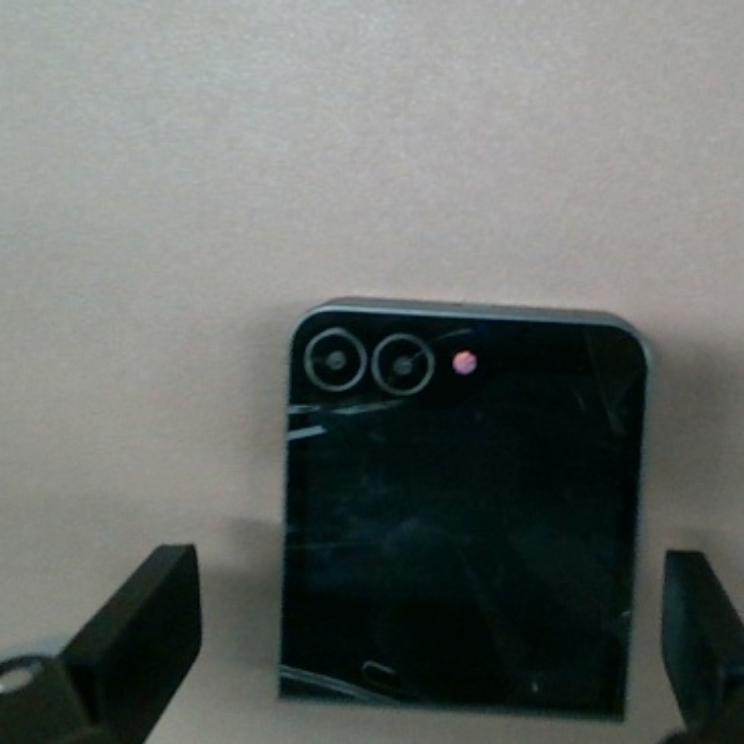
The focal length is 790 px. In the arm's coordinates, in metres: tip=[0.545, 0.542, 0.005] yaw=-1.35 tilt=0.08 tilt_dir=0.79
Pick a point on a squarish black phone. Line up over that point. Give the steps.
Squarish black phone: at (459, 508)
Spot straight below the gripper: (438, 569)
Offset right in the image ≈ 0.005 m
Offset up in the image ≈ 0.014 m
Image right, in the arm's axes = (cos(yaw), sin(yaw)) = (cos(-1.35), sin(-1.35)) = (0.219, -0.976)
Image up, in the arm's axes = (-sin(yaw), cos(yaw)) = (0.976, 0.219)
Move = offset right * image right + offset up * image up = 0.005 * (0.219, -0.976) + 0.014 * (0.976, 0.219) = (0.015, -0.002) m
Target = tip + move = (0.545, 0.542) + (0.015, -0.002) = (0.560, 0.540) m
Distance to move = sqrt(0.015^2 + (-0.002)^2) = 0.015 m
Lined up already (within 0.02 m)? 0.015 < 0.02, so yes
